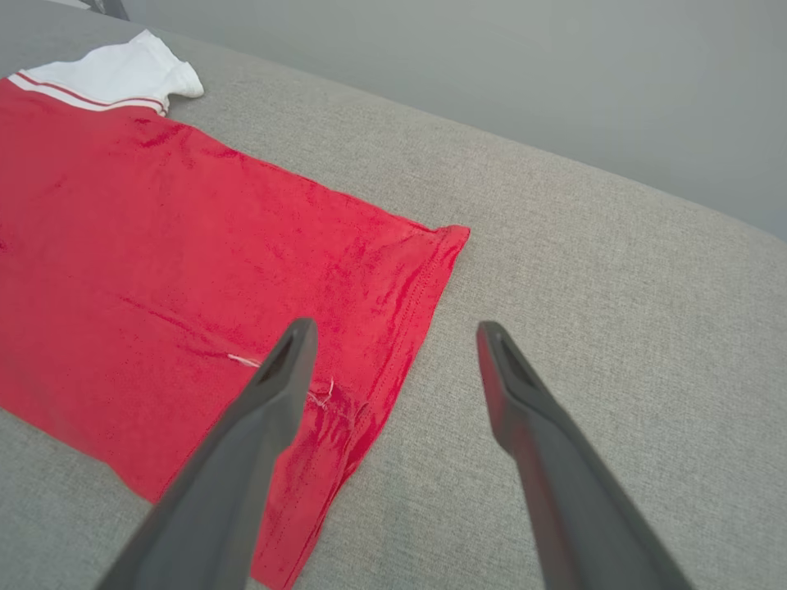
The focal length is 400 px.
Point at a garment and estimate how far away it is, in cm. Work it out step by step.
Pixel: (144, 246)
Edge pixels: (30, 423), (207, 135)
Size in the image = √((207 − 30)² + (423 − 135)²) = 338 px
True size ≈ 22.7 cm
Depth = focal length × true size / size in the image = 400 × 22.7 / 338 = 26.9 cm
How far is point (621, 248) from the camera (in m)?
0.314
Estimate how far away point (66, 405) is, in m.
0.230
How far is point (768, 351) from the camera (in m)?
0.284
